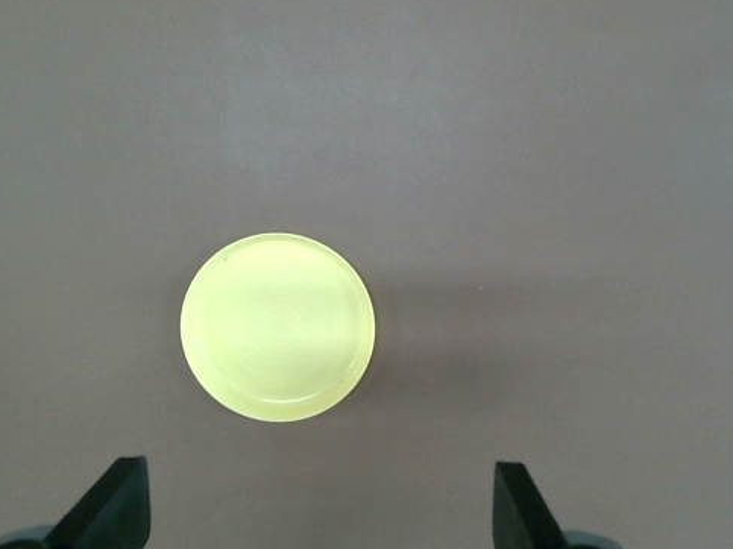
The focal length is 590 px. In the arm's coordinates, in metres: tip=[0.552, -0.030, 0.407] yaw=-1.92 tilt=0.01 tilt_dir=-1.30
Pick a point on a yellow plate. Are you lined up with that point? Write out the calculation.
Yellow plate: pixel (278, 314)
Going straight down, the gripper lands at: (345, 276)
Error right in the image ~ -0.067 m
Error up in the image ~ -0.038 m
Image right, in the arm's axes = (cos(yaw), sin(yaw)) = (cos(-1.92), sin(-1.92)) = (-0.342, -0.940)
Image up, in the arm's axes = (-sin(yaw), cos(yaw)) = (0.940, -0.342)
Move = error right * image right + error up * image up = -0.067 * (-0.342, -0.940) + (-0.038) * (0.940, -0.342) = (-0.013, 0.076) m
Target = tip + move = (0.552, -0.030) + (-0.013, 0.076) = (0.539, 0.046) m
Distance to move = sqrt((-0.013)**2 + 0.076**2) = 0.077 m
Lined up (within 0.02 m)? 0.077 >= 0.02, so no
